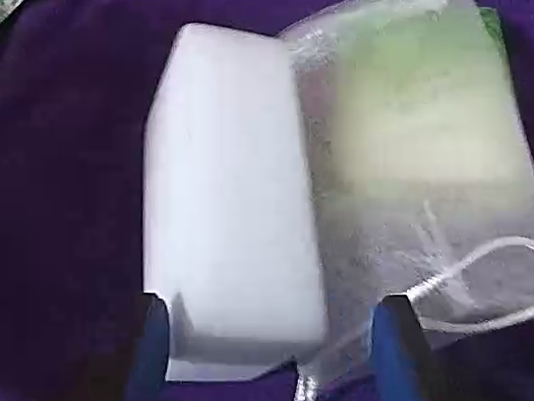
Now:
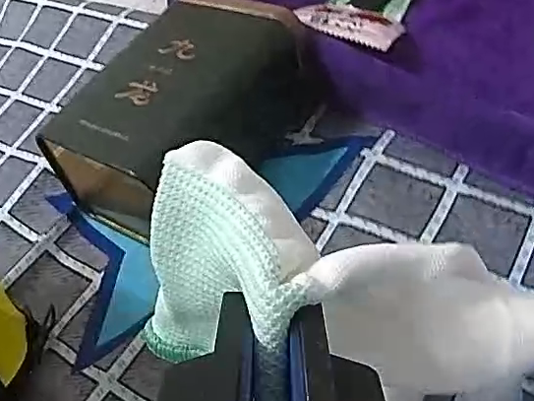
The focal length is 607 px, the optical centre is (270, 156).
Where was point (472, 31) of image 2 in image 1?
[45, 122]
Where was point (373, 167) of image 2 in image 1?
out of view
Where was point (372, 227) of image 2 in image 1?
out of view
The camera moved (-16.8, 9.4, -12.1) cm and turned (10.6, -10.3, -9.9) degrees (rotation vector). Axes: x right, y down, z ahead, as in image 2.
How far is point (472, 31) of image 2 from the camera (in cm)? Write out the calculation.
Match in image 1: (45, 122)
Lens distortion: too large to triangulate
Depth ≈ 34.9 cm
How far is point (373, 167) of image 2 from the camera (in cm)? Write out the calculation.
Match in image 1: out of view, so can't triangulate
Depth ≈ 29.1 cm
